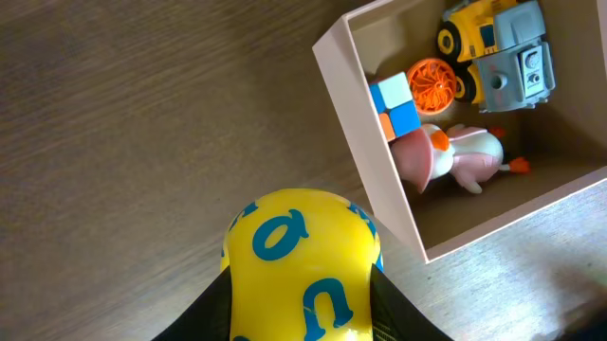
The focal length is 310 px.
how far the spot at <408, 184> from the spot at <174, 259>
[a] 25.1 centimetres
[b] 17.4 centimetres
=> a
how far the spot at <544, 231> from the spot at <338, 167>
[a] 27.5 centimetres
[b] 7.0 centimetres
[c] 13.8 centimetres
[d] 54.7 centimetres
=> a
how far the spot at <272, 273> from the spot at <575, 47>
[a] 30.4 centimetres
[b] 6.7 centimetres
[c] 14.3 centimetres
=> a
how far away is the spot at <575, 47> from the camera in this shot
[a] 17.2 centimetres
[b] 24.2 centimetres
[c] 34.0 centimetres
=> b
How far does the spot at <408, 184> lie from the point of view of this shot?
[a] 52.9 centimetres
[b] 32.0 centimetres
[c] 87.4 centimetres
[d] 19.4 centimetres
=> b
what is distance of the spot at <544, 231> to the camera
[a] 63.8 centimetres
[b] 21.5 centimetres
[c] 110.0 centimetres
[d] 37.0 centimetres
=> d
